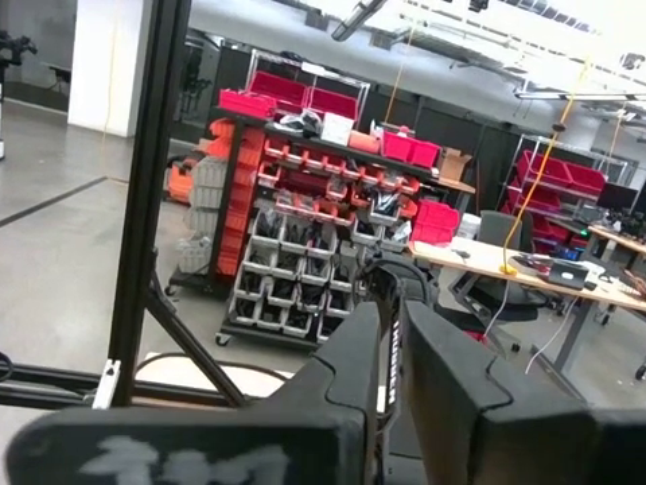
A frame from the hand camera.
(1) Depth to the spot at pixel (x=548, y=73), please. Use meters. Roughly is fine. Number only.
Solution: 4.8
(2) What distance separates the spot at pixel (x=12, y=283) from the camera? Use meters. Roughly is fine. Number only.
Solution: 2.4
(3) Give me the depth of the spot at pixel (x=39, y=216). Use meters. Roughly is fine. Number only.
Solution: 3.4
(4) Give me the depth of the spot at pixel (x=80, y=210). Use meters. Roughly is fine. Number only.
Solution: 3.6
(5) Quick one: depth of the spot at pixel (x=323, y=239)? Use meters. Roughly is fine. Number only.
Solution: 2.4
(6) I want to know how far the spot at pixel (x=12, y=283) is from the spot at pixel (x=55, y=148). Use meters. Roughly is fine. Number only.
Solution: 3.3
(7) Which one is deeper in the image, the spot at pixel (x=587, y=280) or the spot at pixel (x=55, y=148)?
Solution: spot at pixel (x=55, y=148)
